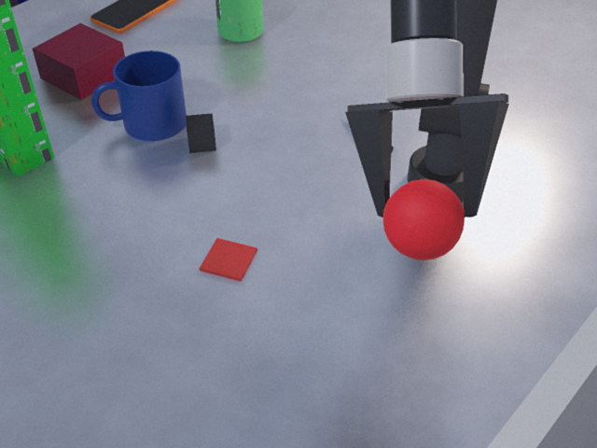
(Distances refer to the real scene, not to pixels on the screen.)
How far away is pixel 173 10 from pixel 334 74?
338mm

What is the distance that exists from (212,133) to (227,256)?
0.680ft

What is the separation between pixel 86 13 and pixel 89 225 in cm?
53.6

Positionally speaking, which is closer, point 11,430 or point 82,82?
point 11,430

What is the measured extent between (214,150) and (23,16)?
1.688 ft

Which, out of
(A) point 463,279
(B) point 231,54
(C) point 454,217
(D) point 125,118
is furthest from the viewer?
(B) point 231,54

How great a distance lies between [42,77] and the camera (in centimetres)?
116.9

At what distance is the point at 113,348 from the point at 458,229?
0.417 meters

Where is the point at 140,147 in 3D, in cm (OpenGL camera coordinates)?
(-22.0, 10.6, -105.5)

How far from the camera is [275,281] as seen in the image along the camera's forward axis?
0.880 metres

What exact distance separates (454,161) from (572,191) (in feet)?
0.570

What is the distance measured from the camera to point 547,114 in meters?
1.111

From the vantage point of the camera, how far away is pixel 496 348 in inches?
31.96

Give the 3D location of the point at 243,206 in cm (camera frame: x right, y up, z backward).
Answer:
(-7.0, 2.2, -97.0)

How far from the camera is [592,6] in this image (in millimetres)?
1339

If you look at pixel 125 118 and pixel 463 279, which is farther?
pixel 125 118

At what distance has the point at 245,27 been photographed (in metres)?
1.227

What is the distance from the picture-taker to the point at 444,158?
94.0 centimetres

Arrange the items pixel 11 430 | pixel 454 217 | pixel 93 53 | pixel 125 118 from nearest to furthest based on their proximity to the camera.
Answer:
1. pixel 454 217
2. pixel 11 430
3. pixel 125 118
4. pixel 93 53

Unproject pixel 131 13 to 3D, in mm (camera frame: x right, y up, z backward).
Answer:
(-288, 362, -1303)

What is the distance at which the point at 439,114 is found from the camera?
89.1cm

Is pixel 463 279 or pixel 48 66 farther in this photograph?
pixel 48 66

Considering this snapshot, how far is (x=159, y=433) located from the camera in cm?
73.9
